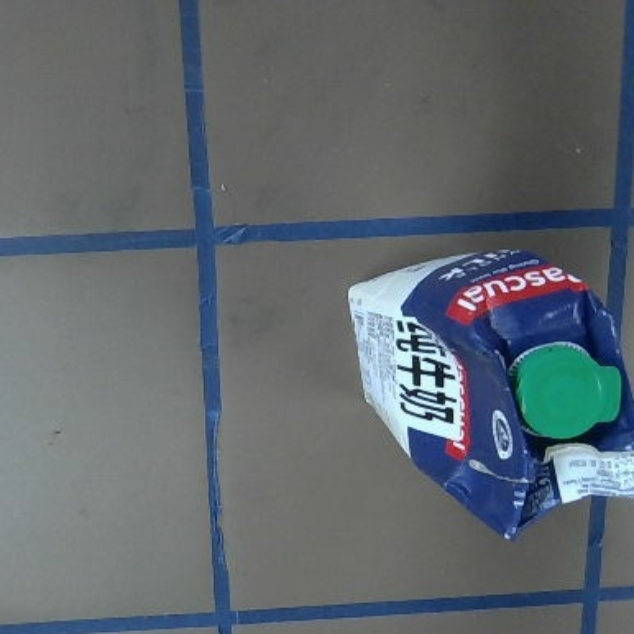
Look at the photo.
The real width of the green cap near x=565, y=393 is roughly 3 cm.
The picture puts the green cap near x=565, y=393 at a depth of 26 cm.
